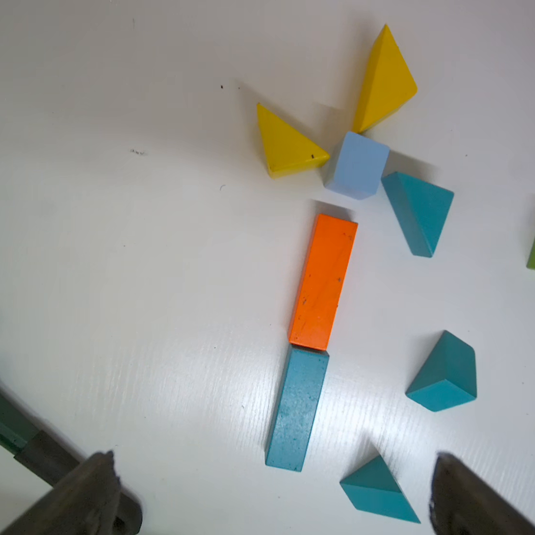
1. How far does the arm still need to advance before the fingertips are even with the teal block @ (305, 370)?
0.124 metres.
2. remaining TCP advance to the orange bar @ (334, 231)?
0.155 metres.
3. How far would the fingers have to move in a straight line to touch the pale-blue cube @ (359, 159)?
0.175 metres.
4. Is my end effector aligned on the teal block @ (305, 370) inside 0.033 metres?
No.
